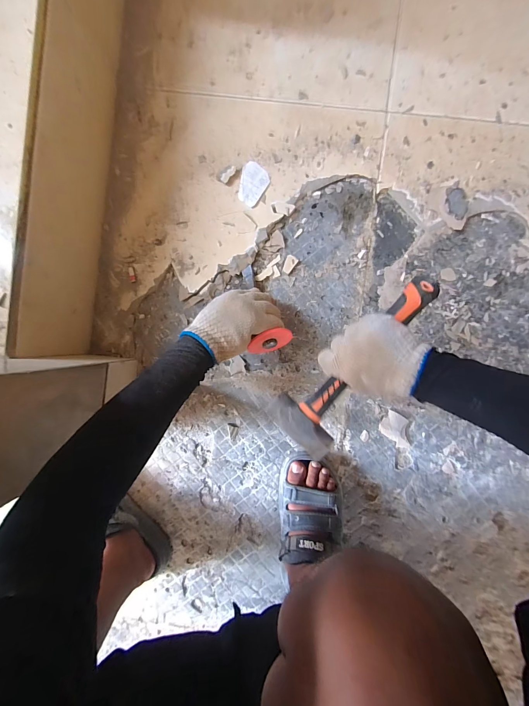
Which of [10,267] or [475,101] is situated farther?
[475,101]

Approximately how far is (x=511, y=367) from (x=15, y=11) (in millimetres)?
918

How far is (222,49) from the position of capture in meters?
0.54

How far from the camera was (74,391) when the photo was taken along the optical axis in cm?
37.6

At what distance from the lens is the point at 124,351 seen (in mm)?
556

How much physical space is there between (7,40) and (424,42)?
64.9 centimetres

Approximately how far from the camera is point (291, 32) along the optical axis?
1.777ft

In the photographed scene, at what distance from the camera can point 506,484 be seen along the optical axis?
547mm

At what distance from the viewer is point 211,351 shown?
1.366ft

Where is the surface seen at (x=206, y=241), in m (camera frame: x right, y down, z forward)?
(-0.106, -0.205, 0.547)

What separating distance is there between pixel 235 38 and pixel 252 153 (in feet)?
0.70

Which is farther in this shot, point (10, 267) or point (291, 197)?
point (291, 197)

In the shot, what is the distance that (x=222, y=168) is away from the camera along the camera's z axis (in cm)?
54.4

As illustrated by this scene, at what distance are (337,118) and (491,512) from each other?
2.529ft

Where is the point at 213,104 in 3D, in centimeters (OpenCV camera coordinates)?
(-9.3, -45.4, 54.4)

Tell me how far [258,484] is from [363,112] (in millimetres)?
708

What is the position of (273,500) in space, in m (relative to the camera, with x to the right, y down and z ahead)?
(0.016, 0.279, 0.563)

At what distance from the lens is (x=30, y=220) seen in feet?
1.30

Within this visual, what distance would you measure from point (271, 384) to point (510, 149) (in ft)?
1.96

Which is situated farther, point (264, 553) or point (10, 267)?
point (264, 553)

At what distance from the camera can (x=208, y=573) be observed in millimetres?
572
